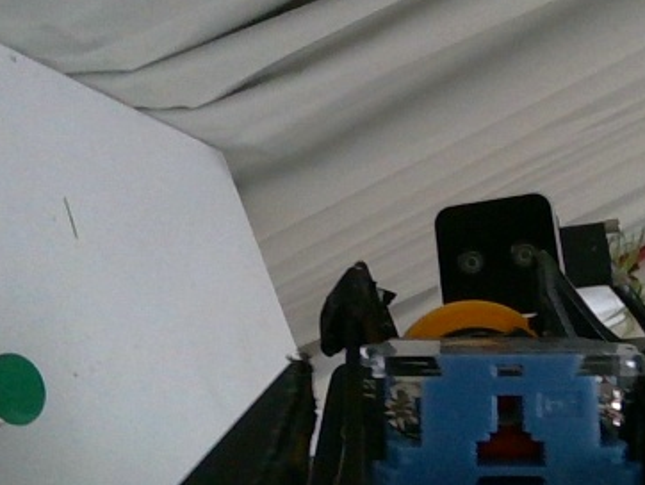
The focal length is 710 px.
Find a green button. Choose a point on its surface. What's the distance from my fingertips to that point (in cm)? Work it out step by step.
Where the fingertips would meet: pixel (461, 362), depth ≈ 10.2 cm
Green button: pixel (11, 380), depth ≈ 35.6 cm
Forward = object depth − fingertip depth = 35.6 − 10.2 = 25.4 cm
Right of the fingertips ≈ -20.4 cm
Down from the fingertips ≈ 6.3 cm
Straight-line distance = √(forward² + right² + down²) = √(25.4² + (-20.4)² + 6.3²) = 33.2 cm
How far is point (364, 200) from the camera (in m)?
1.16
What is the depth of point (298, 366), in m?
0.09
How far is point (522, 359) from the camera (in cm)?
8.5
